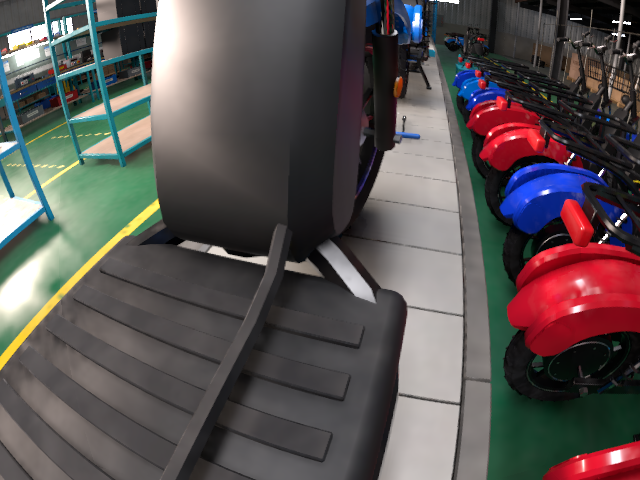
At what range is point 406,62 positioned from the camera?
1.37 metres

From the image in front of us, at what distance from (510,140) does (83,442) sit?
1401 mm

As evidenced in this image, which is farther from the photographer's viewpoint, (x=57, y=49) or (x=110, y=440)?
(x=57, y=49)

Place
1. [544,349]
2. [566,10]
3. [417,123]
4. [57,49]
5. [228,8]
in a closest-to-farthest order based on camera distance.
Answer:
[228,8]
[544,349]
[417,123]
[57,49]
[566,10]

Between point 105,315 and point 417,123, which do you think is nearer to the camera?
point 105,315

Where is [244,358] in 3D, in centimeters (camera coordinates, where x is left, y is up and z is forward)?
(3.8, -6.0, 15.9)

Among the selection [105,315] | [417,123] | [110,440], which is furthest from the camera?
[417,123]

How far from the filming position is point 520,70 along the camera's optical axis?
1.89 meters

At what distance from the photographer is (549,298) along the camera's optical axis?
53.5 centimetres

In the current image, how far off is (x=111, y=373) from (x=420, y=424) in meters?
0.33

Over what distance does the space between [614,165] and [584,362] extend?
52.5cm

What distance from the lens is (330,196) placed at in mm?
208

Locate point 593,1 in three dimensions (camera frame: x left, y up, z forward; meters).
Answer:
(-8.621, 7.518, 5.964)

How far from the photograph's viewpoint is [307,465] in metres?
0.13

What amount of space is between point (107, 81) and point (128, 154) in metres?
5.04

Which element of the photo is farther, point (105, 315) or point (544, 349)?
point (544, 349)

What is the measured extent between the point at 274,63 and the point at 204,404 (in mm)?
184

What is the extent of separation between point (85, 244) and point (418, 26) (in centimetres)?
183.6

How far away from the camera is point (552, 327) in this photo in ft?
1.58

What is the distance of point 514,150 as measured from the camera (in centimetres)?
112.3

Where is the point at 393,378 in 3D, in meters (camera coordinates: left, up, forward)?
(-0.042, -0.079, 0.176)

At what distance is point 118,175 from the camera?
2.02 meters

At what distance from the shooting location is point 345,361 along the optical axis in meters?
0.18
